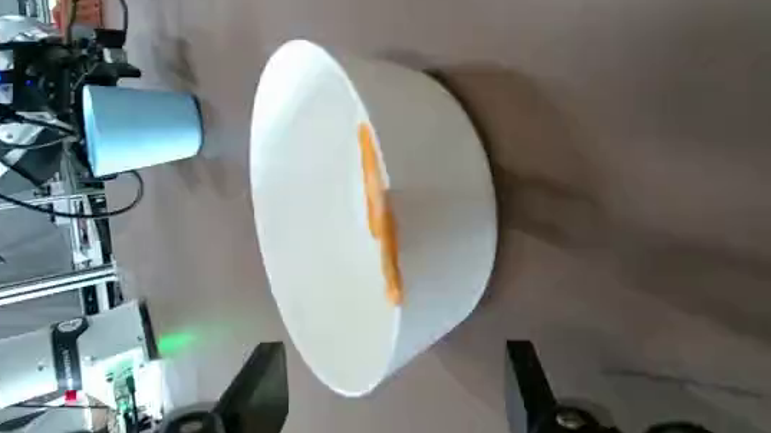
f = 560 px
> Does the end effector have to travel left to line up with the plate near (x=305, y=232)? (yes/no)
Yes
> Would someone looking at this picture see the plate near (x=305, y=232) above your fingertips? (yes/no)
Yes
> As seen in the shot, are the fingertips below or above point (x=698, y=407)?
Above
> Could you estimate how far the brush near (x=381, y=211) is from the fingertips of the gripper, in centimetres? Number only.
4.7
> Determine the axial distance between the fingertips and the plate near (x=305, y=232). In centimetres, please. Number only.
8.0
